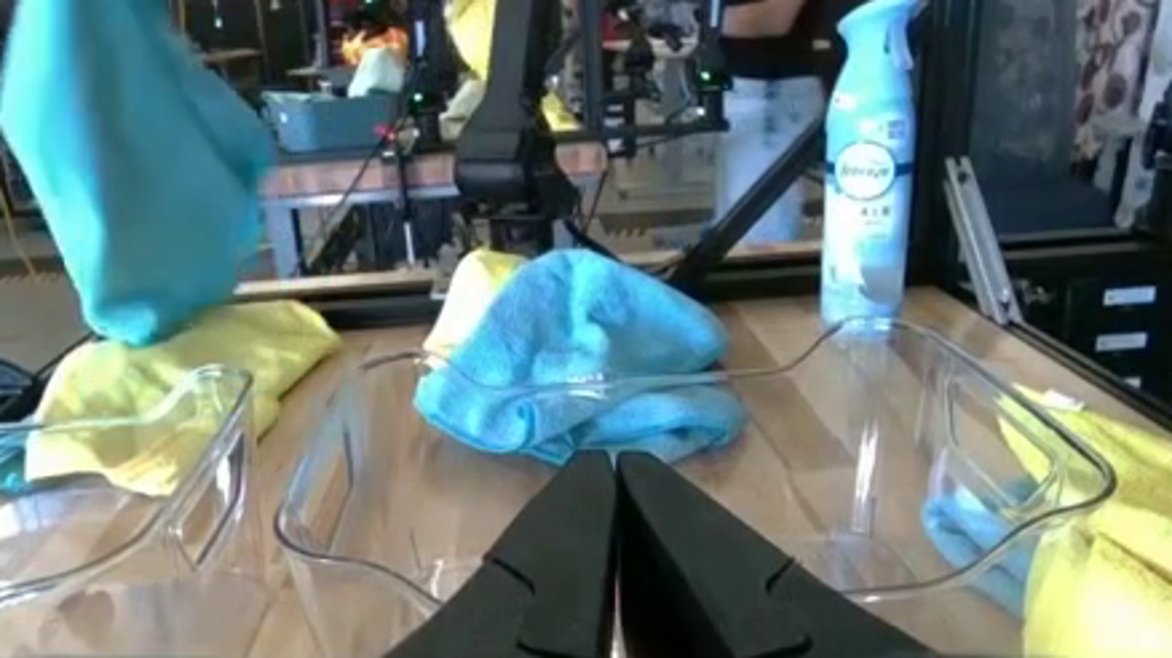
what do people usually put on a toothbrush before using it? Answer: Toothpaste
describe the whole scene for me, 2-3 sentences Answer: A closed black gripper points out over a wooden work surface with clear plastic bins and blue and yellow cloths around them. A light blue Febreze can stands toward the back right, and a teal cloth hangs in the air at the upper left. Behind the table there's a workshop with robot arm hardware, another table with a gray-blue bin, and a person in light jeans.
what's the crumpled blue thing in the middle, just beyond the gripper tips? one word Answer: Towel
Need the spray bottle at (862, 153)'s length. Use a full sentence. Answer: The longest visible dimension of the spray bottle at (862, 153) is 231 millimeters.
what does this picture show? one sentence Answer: A gripper's view of a tabletop with clear bins, scattered blue and yellow cloths and an air freshener can, with a workshop behind.
